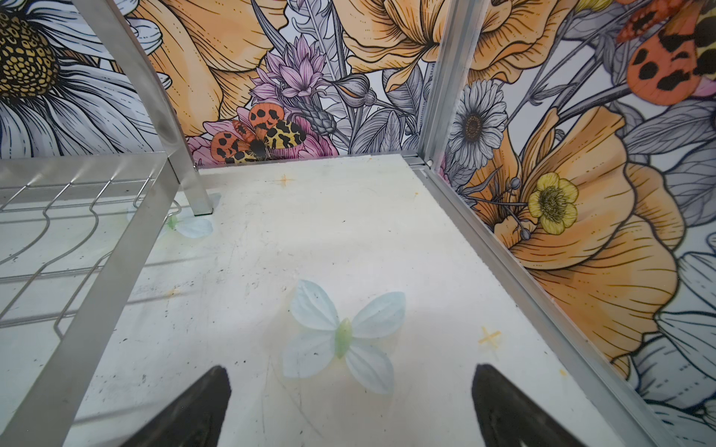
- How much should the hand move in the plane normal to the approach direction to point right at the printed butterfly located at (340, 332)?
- 0.6 centimetres left, then 7.4 centimetres down
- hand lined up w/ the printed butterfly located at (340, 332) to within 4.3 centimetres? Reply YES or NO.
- NO
